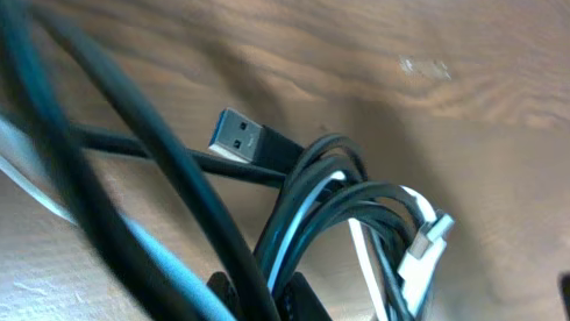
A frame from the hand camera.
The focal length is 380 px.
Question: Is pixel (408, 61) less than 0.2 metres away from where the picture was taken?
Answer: No

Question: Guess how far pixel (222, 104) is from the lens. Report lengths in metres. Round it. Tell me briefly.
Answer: Pixel (222, 104) has a depth from the camera of 0.24 metres.

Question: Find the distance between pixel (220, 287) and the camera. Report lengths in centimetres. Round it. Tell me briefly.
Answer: Pixel (220, 287) sits 8 centimetres from the camera.

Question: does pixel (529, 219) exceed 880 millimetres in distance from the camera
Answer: No

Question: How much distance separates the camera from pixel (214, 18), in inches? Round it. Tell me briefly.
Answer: Along the camera's viewing axis, pixel (214, 18) is 9 inches out.

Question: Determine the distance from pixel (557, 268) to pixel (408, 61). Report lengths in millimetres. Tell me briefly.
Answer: Measured in 3D, the distance from pixel (557, 268) to pixel (408, 61) is 430 millimetres.

